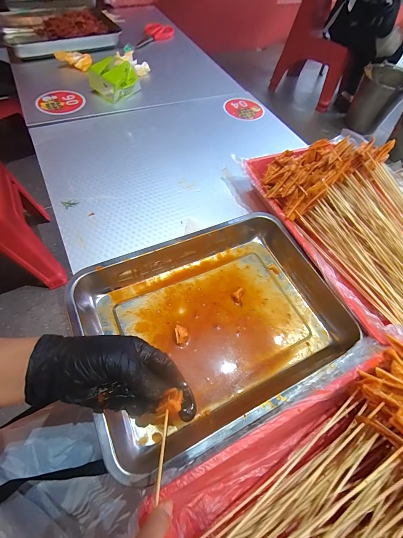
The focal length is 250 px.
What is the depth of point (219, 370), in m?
0.333
